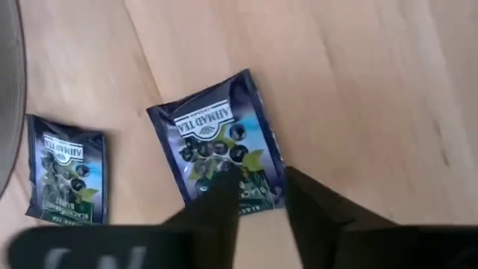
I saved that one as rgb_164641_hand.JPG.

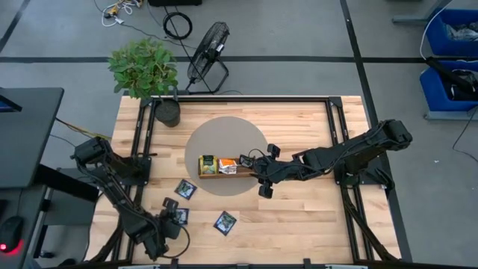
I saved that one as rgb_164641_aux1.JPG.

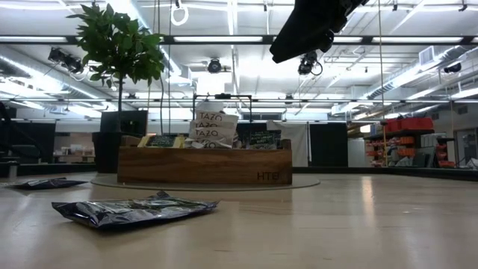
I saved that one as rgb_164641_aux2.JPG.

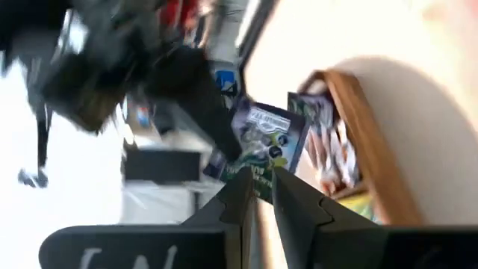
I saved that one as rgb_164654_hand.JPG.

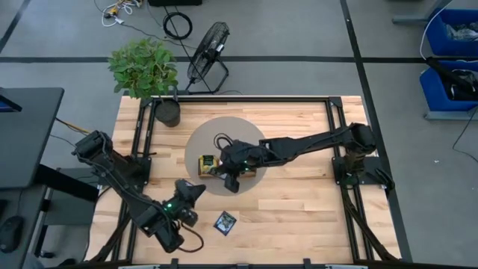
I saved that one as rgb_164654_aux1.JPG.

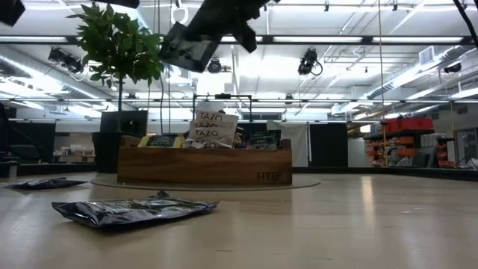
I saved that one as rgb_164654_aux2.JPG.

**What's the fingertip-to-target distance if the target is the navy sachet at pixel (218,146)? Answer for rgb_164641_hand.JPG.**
1.4 inches

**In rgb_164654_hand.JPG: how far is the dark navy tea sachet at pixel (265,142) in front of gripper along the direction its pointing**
2.9 inches

